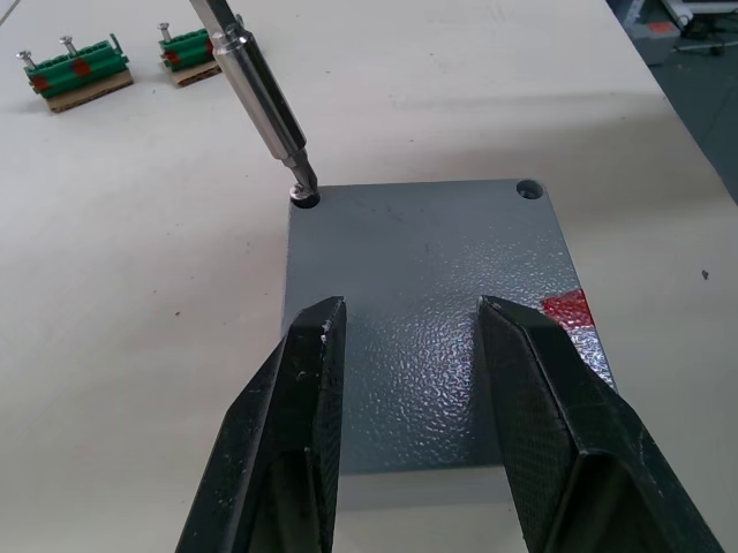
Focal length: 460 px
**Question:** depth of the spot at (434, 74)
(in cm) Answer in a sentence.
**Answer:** Seen from the camera, the spot at (434, 74) lies at a depth of 24.6 centimetres.

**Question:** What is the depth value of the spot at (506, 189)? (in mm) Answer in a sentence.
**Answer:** From the viewpoint of this photo, the spot at (506, 189) is 124 millimetres away.

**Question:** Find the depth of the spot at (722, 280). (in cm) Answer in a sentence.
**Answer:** The estimated depth of the spot at (722, 280) from the camera is 16.8 centimetres.

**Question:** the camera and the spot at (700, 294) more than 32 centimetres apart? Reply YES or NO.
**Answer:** NO.

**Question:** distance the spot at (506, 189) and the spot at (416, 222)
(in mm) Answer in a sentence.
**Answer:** The vector from the spot at (506, 189) to the spot at (416, 222) has a length of 28 millimetres.

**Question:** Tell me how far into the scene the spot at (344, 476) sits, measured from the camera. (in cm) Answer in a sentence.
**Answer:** In camera coordinates, the spot at (344, 476) has a depth of 8.6 centimetres.

